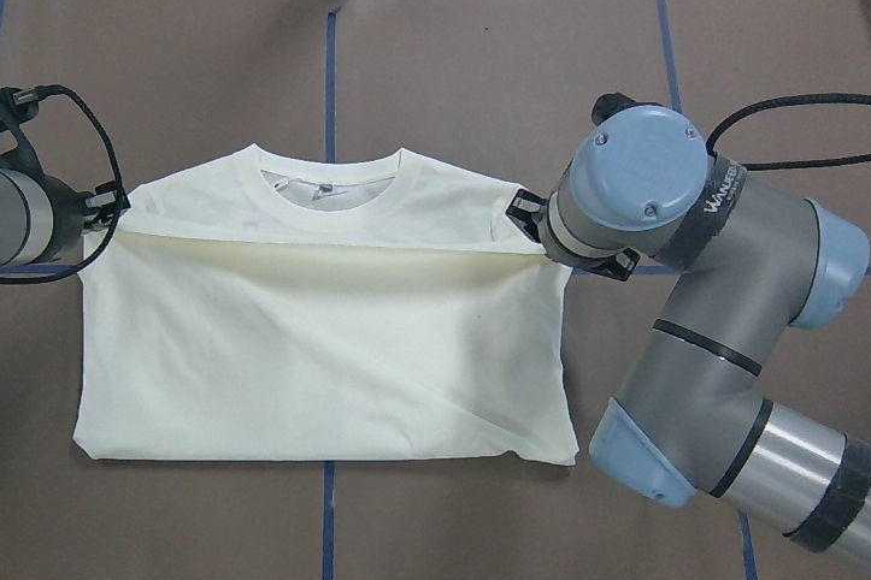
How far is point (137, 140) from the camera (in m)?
0.95
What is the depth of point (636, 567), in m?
0.79
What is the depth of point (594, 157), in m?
0.53
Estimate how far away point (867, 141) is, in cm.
97.0
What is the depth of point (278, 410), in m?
0.83
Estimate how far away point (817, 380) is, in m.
0.86
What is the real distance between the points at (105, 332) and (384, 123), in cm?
39.8
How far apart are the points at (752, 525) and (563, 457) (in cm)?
19.3
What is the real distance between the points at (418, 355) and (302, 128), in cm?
31.3
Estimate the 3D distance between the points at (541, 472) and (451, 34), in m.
0.55
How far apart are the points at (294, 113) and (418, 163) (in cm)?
16.0
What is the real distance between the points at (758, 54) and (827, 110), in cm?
10.4
